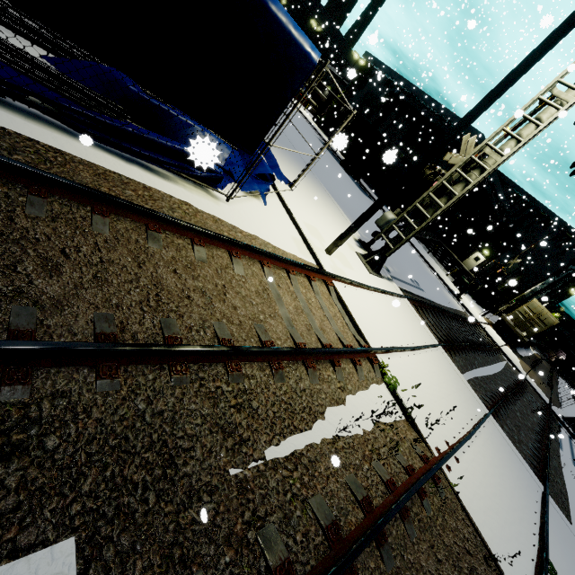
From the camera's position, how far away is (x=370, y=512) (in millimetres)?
3346

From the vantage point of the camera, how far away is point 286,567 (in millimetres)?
2354

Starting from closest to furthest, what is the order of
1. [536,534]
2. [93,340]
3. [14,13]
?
[93,340], [14,13], [536,534]

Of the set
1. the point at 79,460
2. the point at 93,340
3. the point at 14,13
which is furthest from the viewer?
the point at 14,13

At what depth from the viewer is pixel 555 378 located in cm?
4050

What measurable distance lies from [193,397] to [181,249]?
218cm

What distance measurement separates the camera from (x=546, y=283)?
169 feet

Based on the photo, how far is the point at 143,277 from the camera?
3.37 meters

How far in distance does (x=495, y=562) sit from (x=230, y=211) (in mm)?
7601

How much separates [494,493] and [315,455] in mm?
4901

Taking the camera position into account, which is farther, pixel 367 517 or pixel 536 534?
pixel 536 534

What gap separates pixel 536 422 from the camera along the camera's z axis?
13.8 m

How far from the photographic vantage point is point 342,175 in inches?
1035

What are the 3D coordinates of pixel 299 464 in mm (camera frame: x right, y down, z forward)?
(139, 2018, 3287)

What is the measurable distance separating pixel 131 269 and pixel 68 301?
2.62 ft

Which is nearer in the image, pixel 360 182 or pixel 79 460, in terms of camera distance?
pixel 79 460

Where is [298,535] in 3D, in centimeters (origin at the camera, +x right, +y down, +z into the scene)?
(10, 231, 268)

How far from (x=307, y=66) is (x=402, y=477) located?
21.5 ft

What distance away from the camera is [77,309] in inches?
103

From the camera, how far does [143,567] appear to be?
6.27ft

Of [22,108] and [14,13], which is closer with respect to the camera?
[22,108]

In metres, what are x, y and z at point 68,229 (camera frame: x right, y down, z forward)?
(-2.35, -0.62, 3.09)

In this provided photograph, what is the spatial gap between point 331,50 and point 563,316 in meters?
86.7
